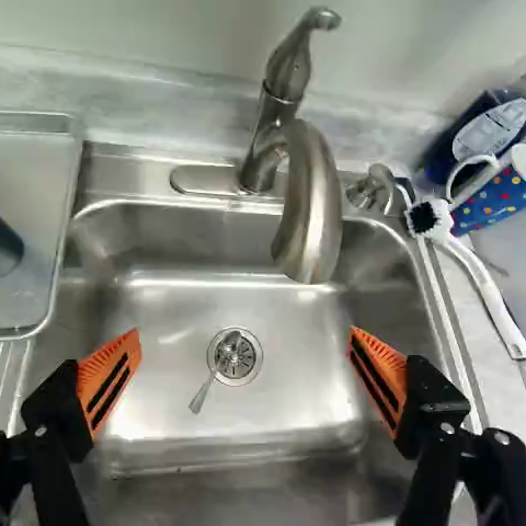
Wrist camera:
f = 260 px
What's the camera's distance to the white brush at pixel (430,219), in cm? 41.5 centimeters
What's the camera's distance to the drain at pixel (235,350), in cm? 54.0 centimeters
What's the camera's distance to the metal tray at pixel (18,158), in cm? 36.8 centimeters
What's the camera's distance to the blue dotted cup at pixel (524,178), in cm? 33.7 centimeters
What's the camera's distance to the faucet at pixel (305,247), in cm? 17.9 centimeters
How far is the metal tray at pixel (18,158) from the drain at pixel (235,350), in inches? 18.7 inches
